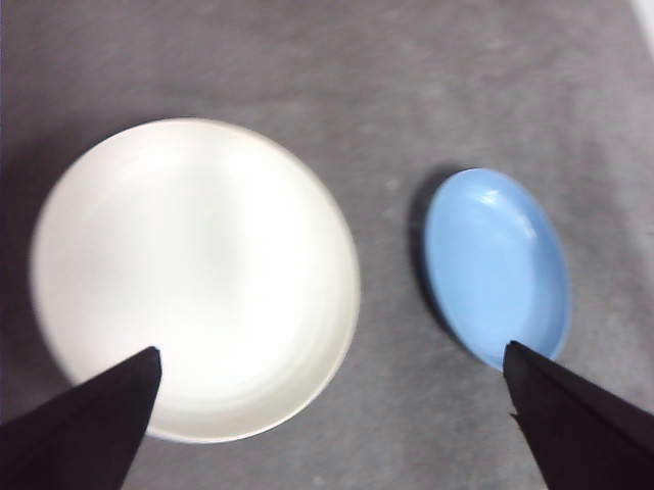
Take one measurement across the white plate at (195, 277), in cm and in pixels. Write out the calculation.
Physical size ~ 20.4 cm
Opposite edges: (57, 185), (336, 371)
Size in pixels = sqrt((336 - 57)**2 + (371 - 185)**2) = 335 px
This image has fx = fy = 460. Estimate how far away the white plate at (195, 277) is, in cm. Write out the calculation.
Depth = focal length * physical size / size in pixels = 460 * 20.4 / 335 = 28.0 cm
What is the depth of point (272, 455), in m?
0.304
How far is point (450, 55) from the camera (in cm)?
53.2
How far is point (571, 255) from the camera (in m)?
0.563
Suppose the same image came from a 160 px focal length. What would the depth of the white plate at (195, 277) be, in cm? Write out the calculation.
Depth = focal length * physical size / size in pixels = 160 * 20.4 / 335 = 9.7 cm
